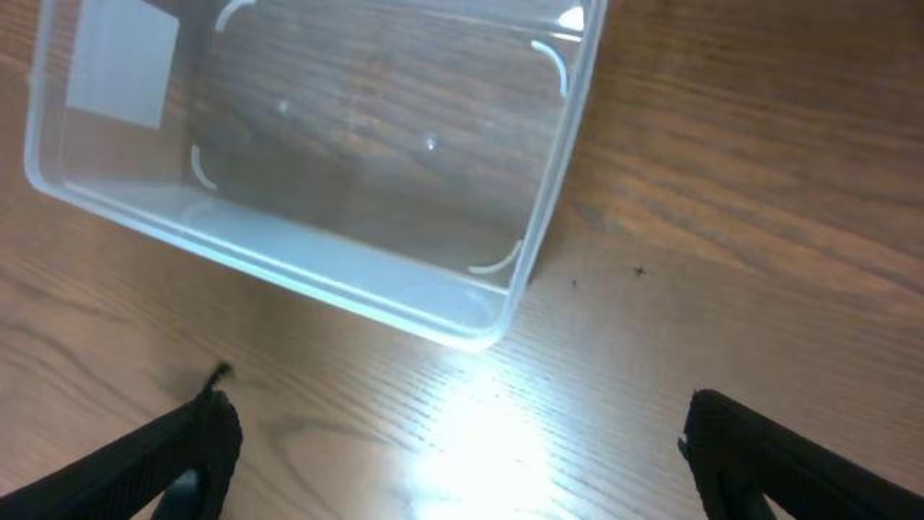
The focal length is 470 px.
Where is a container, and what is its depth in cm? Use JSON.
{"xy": [322, 137], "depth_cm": 33.4}
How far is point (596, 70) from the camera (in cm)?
27.5
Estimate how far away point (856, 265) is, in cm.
23.9
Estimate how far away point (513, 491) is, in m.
0.302
